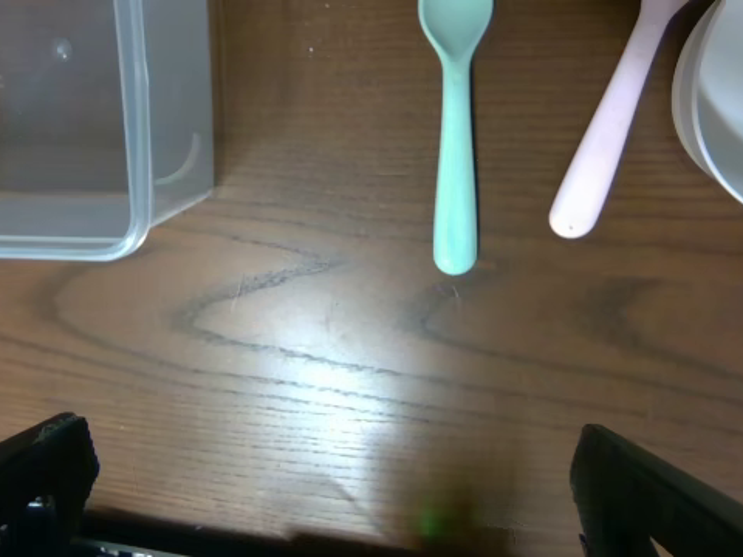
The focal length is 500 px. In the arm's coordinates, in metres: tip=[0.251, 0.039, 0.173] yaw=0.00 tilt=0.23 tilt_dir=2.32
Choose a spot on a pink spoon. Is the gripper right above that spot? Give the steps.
Pink spoon: at (585, 186)
Spot straight below the gripper: (381, 254)
Error right in the image ≈ 0.096 m
Error up in the image ≈ 0.040 m
Image right, in the arm's axes = (cos(yaw), sin(yaw)) = (cos(0.00), sin(0.00)) = (1.000, 0.000)
Image up, in the arm's axes = (-sin(yaw), cos(yaw)) = (0.000, 1.000)
Move = error right · image right + error up · image up = 0.096 · (1.000, 0.000) + 0.040 · (0.000, 1.000) = (0.096, 0.040) m
Target = tip + move = (0.251, 0.039) + (0.096, 0.040) = (0.347, 0.079) m
Distance to move = √(0.096² + 0.040²) = 0.104 m
Lined up (within 0.02 m)? 0.104 ≥ 0.02, so no
